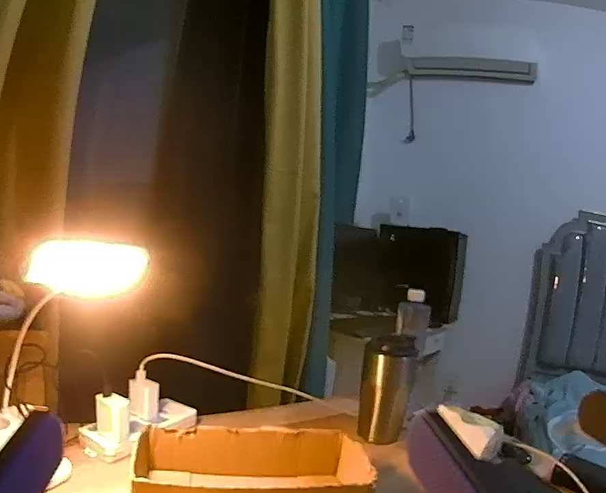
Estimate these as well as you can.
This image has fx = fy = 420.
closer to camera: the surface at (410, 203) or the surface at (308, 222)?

The surface at (308, 222)

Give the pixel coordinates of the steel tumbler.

(385, 390)

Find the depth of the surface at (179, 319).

About 1.15m

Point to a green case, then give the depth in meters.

Not visible

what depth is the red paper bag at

No red paper bag visible

